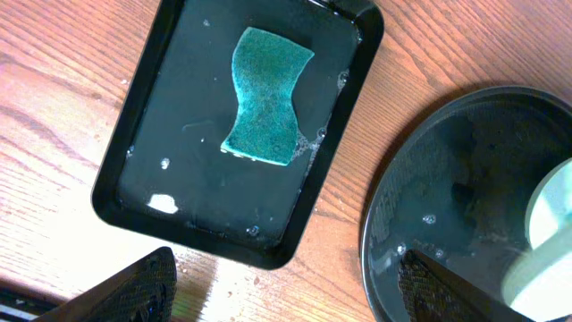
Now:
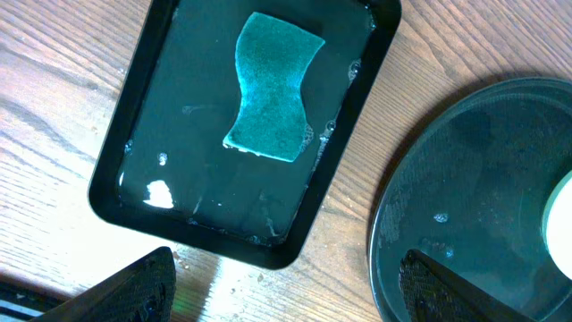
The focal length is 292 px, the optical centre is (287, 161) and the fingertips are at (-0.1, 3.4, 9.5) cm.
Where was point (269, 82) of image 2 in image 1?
[263, 90]
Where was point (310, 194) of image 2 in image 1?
[303, 197]
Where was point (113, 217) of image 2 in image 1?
[114, 220]
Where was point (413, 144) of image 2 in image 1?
[400, 149]
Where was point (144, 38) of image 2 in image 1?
[147, 51]
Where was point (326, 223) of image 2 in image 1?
[319, 225]
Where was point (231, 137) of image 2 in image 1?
[228, 142]
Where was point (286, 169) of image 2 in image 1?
[280, 173]
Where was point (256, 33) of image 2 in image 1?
[250, 46]
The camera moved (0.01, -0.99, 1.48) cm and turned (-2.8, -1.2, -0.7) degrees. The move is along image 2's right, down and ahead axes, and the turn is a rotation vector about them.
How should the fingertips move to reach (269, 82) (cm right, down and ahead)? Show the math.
In image 1: (263, 90)
Lens distortion: small
With the camera's turn undone = (263, 90) rotated by (2.8, 1.2, 0.7) degrees = (270, 75)
Shift in y = 75 - 82 = -7 px, too small to triangulate
Depth by eye: about 24.7 cm
Right of the camera = (x - centre x) * depth / focal length = (269 - 287) * 24.7 / 292 = -1.5 cm
Down from the camera = (y - centre y) * depth / focal length = (82 - 161) * 24.7 / 292 = -6.7 cm
Offset = (right, down, depth) - fingertips = (-1.5, -6.7, 24.7) - (-0.1, 3.4, 9.5) = (-1.4, -10.1, 15.2) cm
If I closed now, would that point be between the fingertips? no
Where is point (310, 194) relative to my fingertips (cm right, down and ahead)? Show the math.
In image 1: (303, 197)
Lens distortion: small
With the camera's turn undone = (303, 197) rotated by (2.8, 1.2, 0.7) degrees = (309, 183)
Shift in y = 183 - 194 = -11 px
Pixels from centre = 183 - 161 = 22 px
Depth = (focal length * move down - pixels from centre * move ahead) / shift = (292 * (-0.99) - 22 * 1.48) / (-11) = (-289.08 - 32.56) / (-11) = -321.64 / (-11) = 29.2 cm
Right of the camera = (x - centre x) * depth / focal length = (310 - 287) * 29.2 / 292 = 2.3 cm
Down from the camera = (y - centre y) * depth / focal length = (194 - 161) * 29.2 / 292 = 3.3 cm
Offset = (right, down, depth) - fingertips = (2.3, 3.3, 29.2) - (-0.1, 3.4, 9.5) = (2.4, -0.1, 19.7) cm
If I closed now, would that point be between the fingertips? no
